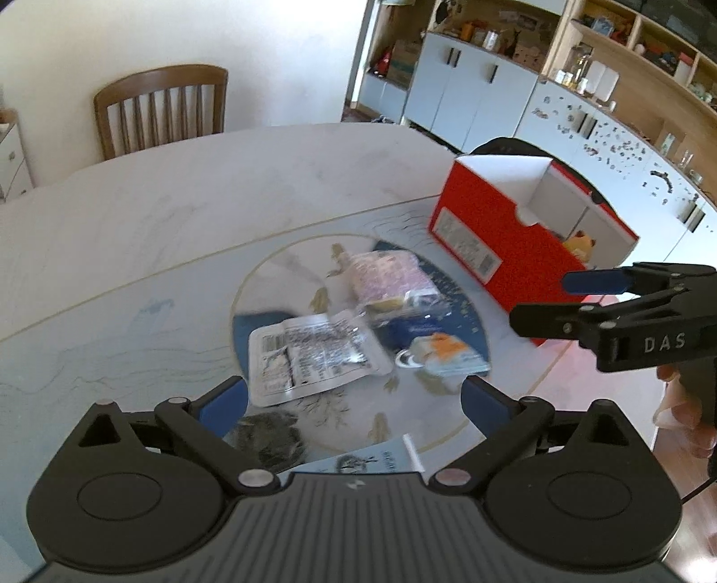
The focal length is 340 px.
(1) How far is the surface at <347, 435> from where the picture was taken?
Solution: 9.2 inches
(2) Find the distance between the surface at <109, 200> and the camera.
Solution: 13.6 inches
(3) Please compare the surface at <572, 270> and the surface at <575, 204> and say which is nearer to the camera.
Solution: the surface at <572, 270>
